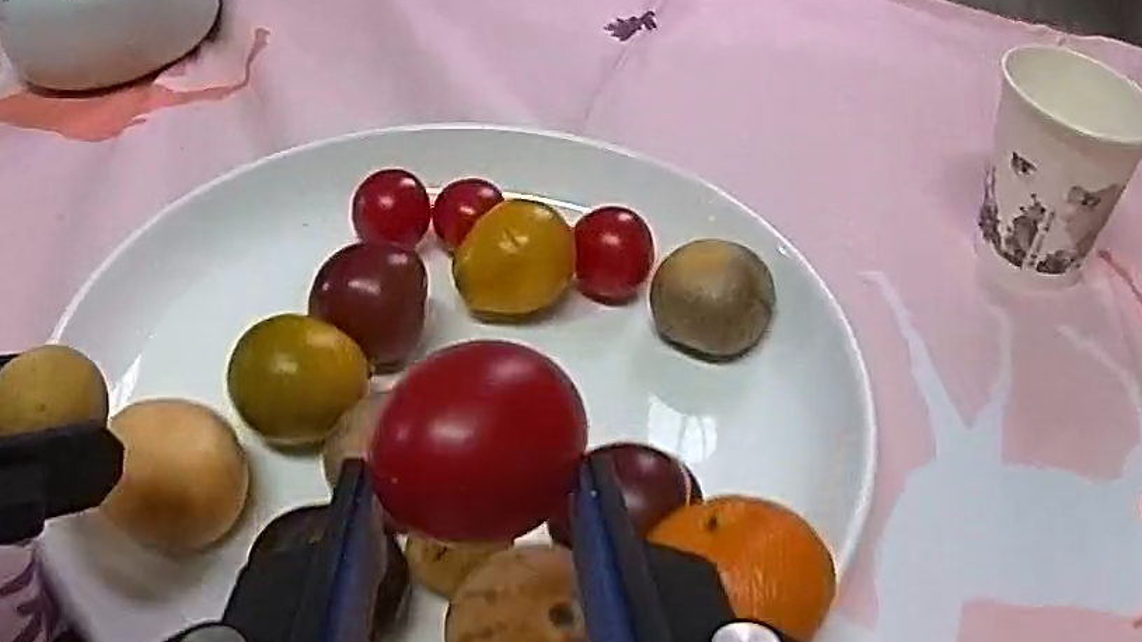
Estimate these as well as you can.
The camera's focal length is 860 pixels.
<question>Should the operator aim the camera further right or left to push the yellow-green tomato seen at (299, 379) out of the frame sooner?</question>
<answer>right</answer>
<question>A time-of-flight sensor at the camera times light round trips. Which gives the longer round trip: the orange-yellow tomato seen at (516, 260) or the speckled tan fruit seen at (519, 631)?</question>
<answer>the orange-yellow tomato</answer>
<question>Which direction, left or right, should a viewer glance to move from the paper cup over to the pale orange fruit seen at (175, 474) in this picture?</question>
<answer>left</answer>
<question>If a tool sweeps the paper cup rightward in the camera image, does the paper cup get closer to the yellow-green tomato seen at (299, 379)?</question>
<answer>no</answer>
<question>If the orange-yellow tomato seen at (516, 260) were shoved sideways into the pale orange fruit seen at (175, 474), which side of the orange-yellow tomato seen at (516, 260) would take the hit, left or right, as the camera sees it?</question>
<answer>left</answer>
<question>Which way, left or right, should the view swing so the shot moves off the orange-yellow tomato seen at (516, 260) and onto the brownish round fruit seen at (712, 299)?</question>
<answer>right</answer>
